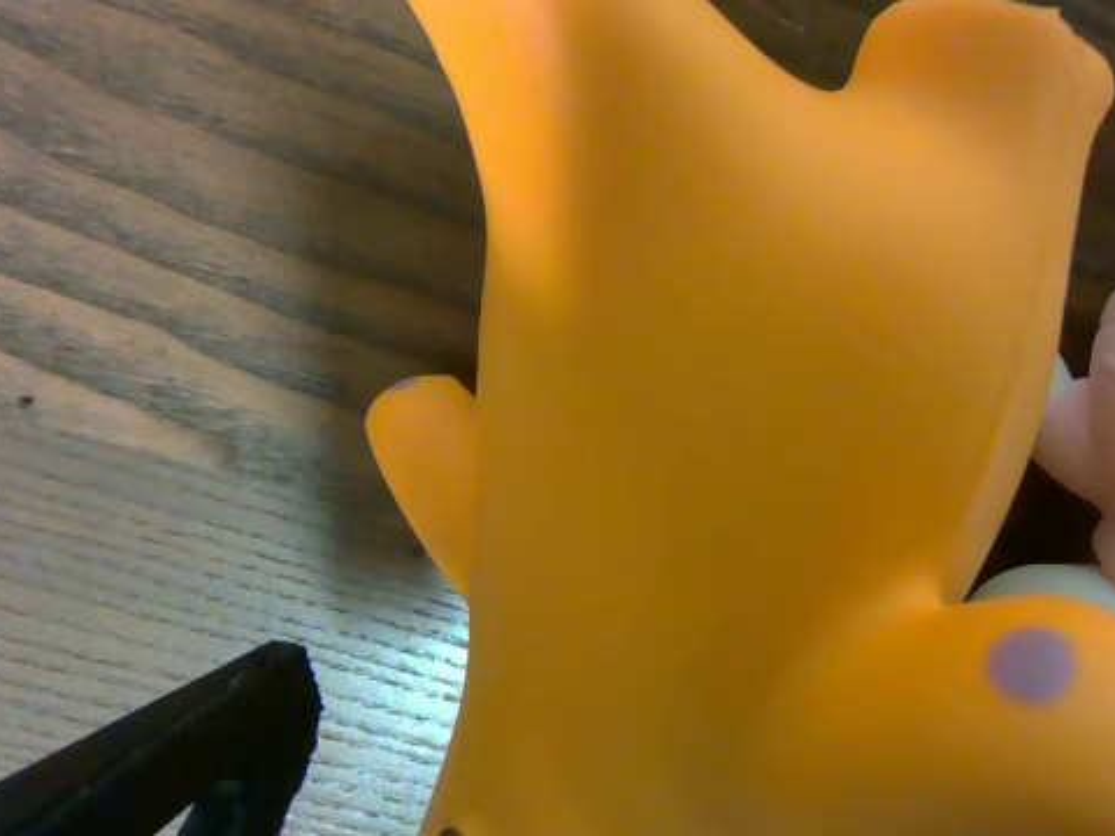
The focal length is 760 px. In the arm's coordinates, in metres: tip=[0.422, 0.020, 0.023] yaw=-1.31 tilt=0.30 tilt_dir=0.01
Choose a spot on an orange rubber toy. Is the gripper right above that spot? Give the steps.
Orange rubber toy: pixel (705, 498)
Where the gripper would land: (653, 686)
Offset right in the image ≈ 0.004 m
Offset up in the image ≈ 0.030 m
Image right, in the arm's axes = (cos(yaw), sin(yaw)) = (cos(-1.31), sin(-1.31)) = (0.258, -0.966)
Image up, in the arm's axes = (-sin(yaw), cos(yaw)) = (0.966, 0.258)
Move = offset right · image right + offset up · image up = 0.004 · (0.258, -0.966) + 0.030 · (0.966, 0.258) = (0.030, 0.004) m
Target = tip + move = (0.422, 0.020) + (0.030, 0.004) = (0.452, 0.024) m
Distance to move = √(0.030² + 0.004²) = 0.030 m
Lined up (within 0.02 m)? 0.030 ≥ 0.02, so no
